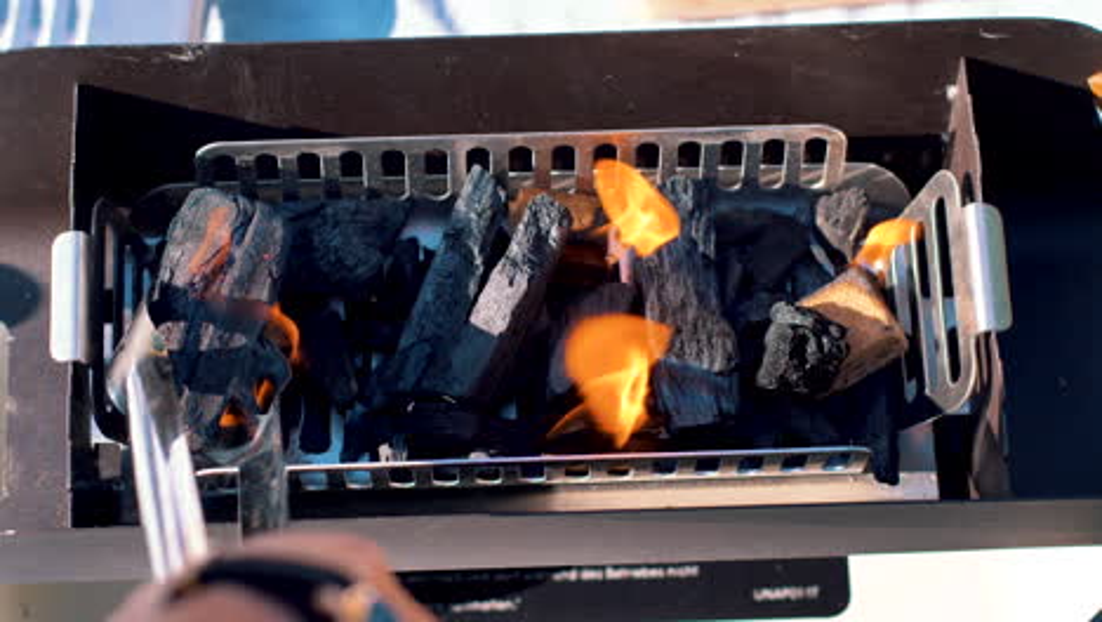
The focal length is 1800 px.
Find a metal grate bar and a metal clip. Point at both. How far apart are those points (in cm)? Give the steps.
Metal grate bar: pixel (592, 470), depth ≈ 59.2 cm
Metal clip: pixel (71, 298), depth ≈ 56.5 cm
Offset in the image plane ≈ 17.3 cm
Depth offset = 59.2 − 56.5 = 2.7 cm
Straight-line distance = √(offset in the image plane² + depth offset²) = √(17.3² + 2.7²) = 17.5 cm
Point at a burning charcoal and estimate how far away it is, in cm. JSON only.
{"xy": [222, 305], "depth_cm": 57.9}
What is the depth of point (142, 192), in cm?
63.1
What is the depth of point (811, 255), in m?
0.637
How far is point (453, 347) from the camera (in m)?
0.589
